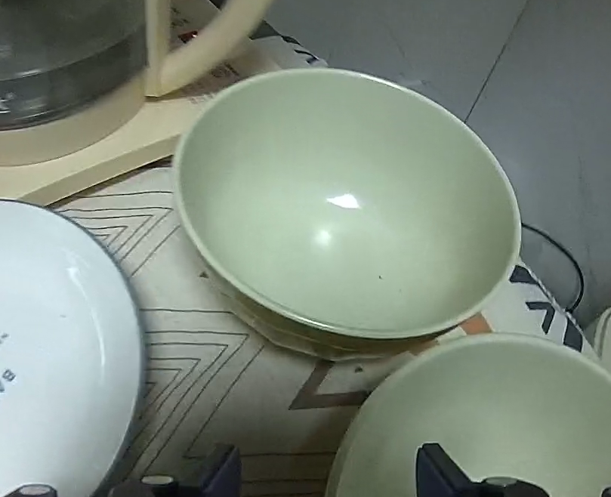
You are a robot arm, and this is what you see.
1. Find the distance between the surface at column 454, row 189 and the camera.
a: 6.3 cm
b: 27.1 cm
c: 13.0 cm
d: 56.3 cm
b
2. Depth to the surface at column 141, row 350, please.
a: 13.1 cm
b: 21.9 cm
b
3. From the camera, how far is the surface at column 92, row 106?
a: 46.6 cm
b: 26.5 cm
b
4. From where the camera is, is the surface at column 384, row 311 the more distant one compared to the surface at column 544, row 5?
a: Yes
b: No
b
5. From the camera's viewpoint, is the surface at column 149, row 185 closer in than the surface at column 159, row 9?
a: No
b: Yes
a
